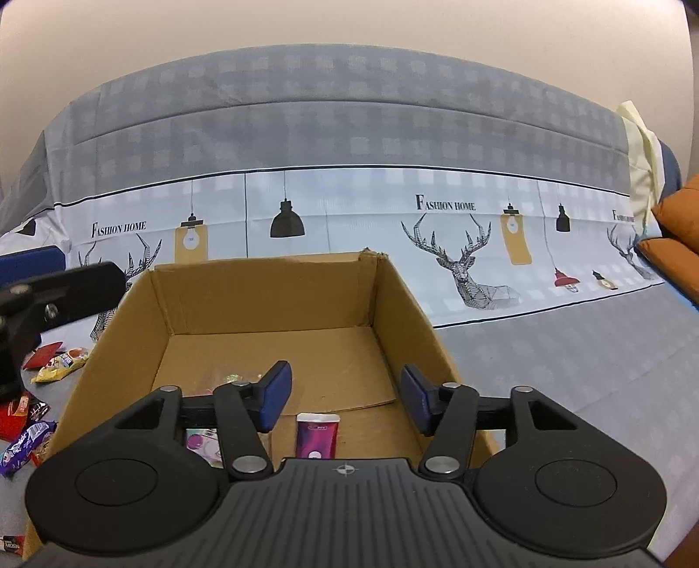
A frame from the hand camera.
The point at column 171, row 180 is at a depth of 50.1 cm.
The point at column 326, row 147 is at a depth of 53.8 cm.
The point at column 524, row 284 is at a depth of 56.9 cm.
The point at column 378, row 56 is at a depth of 50.5 cm.
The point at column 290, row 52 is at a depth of 48.0 cm.
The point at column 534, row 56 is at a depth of 61.6 cm.
